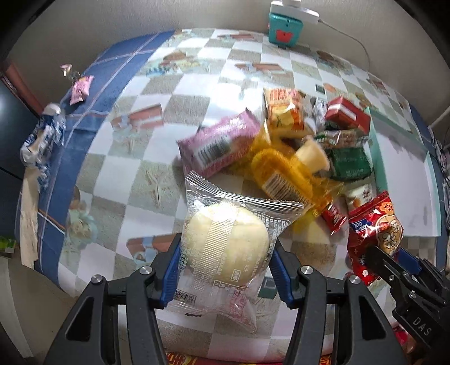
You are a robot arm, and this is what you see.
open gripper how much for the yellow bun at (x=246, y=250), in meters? 0.048
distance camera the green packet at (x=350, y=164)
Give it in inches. 7.0
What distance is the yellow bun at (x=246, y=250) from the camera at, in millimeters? 88
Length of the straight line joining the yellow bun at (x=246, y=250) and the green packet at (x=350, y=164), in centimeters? 18.8
